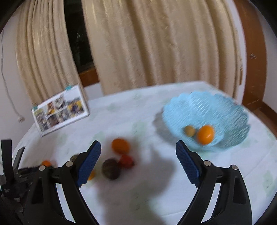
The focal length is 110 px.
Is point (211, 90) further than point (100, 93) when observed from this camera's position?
No

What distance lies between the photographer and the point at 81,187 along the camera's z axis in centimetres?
15.6

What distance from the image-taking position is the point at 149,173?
17.1 cm

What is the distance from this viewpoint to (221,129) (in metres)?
0.205

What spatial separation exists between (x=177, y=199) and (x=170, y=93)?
0.395 metres

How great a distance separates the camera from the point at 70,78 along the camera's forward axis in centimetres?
60.0

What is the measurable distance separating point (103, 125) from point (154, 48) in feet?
1.986

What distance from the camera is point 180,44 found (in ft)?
1.972

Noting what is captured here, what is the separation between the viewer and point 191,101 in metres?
0.287

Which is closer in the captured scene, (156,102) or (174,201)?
(174,201)

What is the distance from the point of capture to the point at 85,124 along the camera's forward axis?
363mm

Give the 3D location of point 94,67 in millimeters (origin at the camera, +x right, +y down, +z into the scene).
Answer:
(-334, -358, 726)

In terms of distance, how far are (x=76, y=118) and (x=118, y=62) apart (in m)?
0.431

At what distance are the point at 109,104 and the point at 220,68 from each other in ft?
2.922

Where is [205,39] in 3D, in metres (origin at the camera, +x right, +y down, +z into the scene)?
(0.502, -0.547, 0.519)

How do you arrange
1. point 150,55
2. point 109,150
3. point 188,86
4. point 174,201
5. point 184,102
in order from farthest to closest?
point 150,55 → point 188,86 → point 184,102 → point 109,150 → point 174,201

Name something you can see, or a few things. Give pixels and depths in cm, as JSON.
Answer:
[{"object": "dark fruit", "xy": [111, 169], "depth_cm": 16.5}, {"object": "orange fruit", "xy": [205, 134], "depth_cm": 17.7}, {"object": "basket", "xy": [216, 107], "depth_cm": 24.6}]

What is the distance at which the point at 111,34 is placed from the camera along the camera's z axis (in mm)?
511
